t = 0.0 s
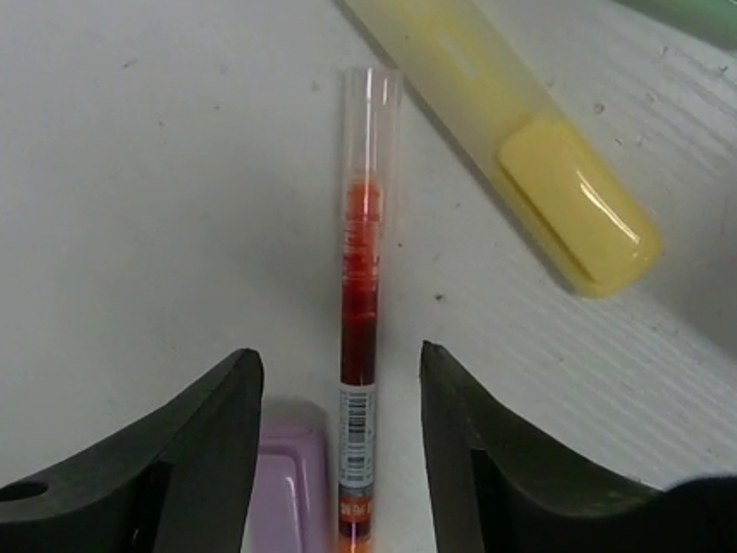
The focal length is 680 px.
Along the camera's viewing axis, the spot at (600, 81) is 16.6 cm out.
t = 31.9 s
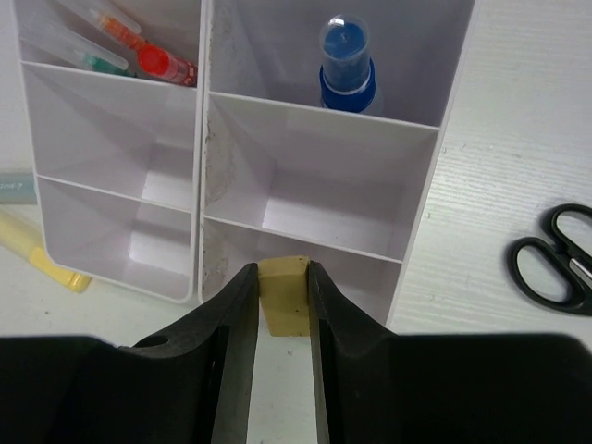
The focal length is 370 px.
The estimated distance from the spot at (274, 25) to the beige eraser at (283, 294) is 11.8 cm.
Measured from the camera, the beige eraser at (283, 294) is 14.5 cm away.
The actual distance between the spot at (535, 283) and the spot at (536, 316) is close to 2.0 cm.
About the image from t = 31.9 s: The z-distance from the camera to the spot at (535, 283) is 22.2 cm.
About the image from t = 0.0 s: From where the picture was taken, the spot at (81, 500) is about 6.8 cm away.
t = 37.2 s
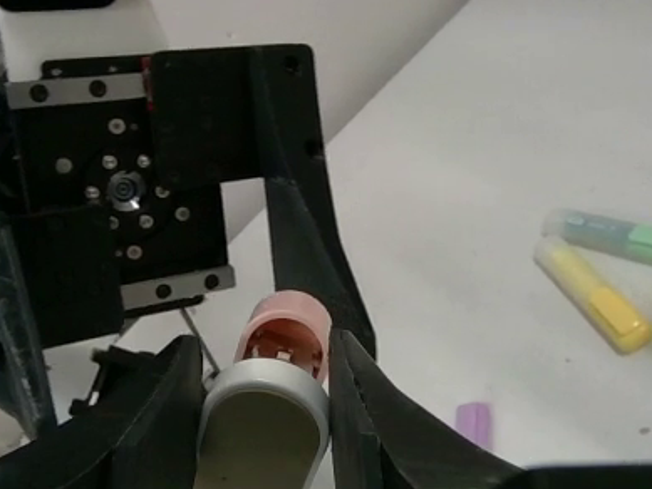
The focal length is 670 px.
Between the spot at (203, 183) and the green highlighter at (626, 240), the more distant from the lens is the green highlighter at (626, 240).
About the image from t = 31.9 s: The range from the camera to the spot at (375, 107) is 15.9 cm.
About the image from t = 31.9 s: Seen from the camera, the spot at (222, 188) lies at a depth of 18.1 cm.
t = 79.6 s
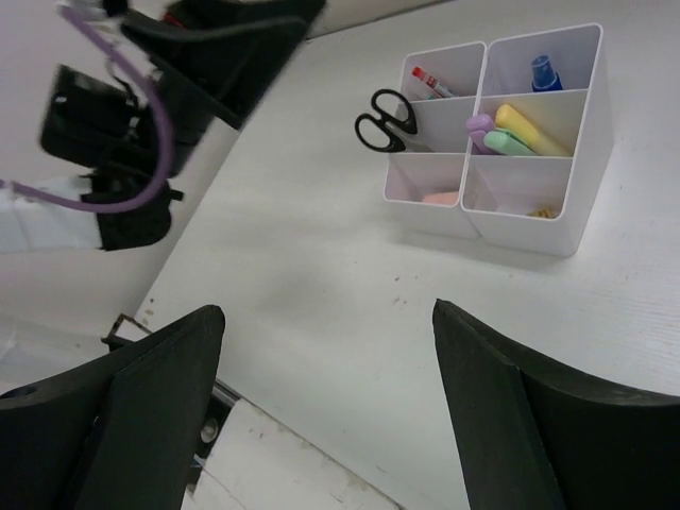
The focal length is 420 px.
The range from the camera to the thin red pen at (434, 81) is 44.4 cm.
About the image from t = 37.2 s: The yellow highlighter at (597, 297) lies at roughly 44.9 cm from the camera.
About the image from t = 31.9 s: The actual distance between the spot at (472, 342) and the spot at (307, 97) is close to 20.4 cm.
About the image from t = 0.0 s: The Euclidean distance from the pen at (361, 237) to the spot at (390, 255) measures 1.1 cm.
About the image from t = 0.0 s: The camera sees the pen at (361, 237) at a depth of 17.9 cm.
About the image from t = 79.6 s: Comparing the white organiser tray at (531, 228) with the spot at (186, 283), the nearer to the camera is the white organiser tray at (531, 228).
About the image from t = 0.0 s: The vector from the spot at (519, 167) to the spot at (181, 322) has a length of 10.7 cm.
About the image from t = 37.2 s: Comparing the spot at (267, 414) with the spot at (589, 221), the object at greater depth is the spot at (589, 221).
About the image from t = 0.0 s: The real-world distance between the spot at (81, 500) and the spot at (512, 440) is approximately 5.3 cm.
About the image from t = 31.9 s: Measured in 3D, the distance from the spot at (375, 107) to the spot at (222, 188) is 8.1 cm.
